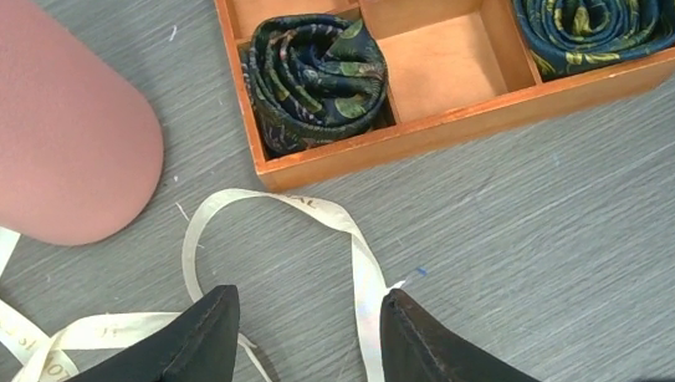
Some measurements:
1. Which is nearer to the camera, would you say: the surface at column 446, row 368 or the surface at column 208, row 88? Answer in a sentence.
When the surface at column 446, row 368 and the surface at column 208, row 88 are compared by distance to the camera, the closer is the surface at column 446, row 368.
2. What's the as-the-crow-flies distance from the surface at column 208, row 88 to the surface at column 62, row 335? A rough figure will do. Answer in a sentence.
The estimated distance from the surface at column 62, row 335 to the surface at column 208, row 88 is 20cm.
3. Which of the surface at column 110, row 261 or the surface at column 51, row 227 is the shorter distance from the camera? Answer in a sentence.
Of the surface at column 110, row 261 and the surface at column 51, row 227, the lower depth value goes to the surface at column 51, row 227.
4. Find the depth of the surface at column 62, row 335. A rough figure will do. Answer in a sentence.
Looking through the camera, the surface at column 62, row 335 is about 35cm away.
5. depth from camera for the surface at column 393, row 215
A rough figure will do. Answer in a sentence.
From the lens, the surface at column 393, row 215 is about 36cm away.
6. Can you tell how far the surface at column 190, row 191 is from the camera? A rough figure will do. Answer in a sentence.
The surface at column 190, row 191 sits 37cm from the camera.
